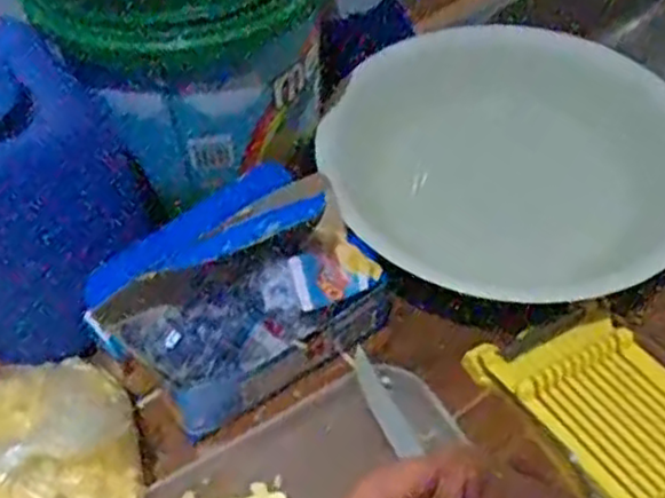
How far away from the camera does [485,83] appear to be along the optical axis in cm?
77.3

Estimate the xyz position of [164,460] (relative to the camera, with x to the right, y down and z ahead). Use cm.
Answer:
(-12.1, 15.2, 56.5)

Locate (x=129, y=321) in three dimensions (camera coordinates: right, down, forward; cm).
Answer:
(-13.7, 4.8, 52.7)

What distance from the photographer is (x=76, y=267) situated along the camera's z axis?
1.941ft

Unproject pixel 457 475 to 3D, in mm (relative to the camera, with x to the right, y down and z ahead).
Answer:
(51, 92, 321)

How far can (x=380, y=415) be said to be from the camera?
575mm

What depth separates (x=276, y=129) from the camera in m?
0.59

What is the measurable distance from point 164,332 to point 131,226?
9.9 cm

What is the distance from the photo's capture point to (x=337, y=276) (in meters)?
0.57

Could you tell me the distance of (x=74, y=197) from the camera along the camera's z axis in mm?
577

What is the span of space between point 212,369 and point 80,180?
0.563 ft

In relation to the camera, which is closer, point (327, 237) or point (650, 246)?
point (327, 237)

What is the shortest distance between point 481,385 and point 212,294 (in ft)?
0.69

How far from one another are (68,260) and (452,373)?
306 millimetres

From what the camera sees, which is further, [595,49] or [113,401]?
[595,49]

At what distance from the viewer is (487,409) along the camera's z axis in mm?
569

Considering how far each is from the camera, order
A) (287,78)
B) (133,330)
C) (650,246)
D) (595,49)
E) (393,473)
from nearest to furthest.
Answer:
(393,473) < (133,330) < (287,78) < (595,49) < (650,246)

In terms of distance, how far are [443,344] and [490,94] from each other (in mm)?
290

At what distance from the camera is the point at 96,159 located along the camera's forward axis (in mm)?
569

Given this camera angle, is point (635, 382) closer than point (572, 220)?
Yes

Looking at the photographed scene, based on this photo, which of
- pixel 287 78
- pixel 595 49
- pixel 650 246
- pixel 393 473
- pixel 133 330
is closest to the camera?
pixel 393 473

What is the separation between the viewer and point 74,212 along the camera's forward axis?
581mm

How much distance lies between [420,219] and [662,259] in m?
0.26
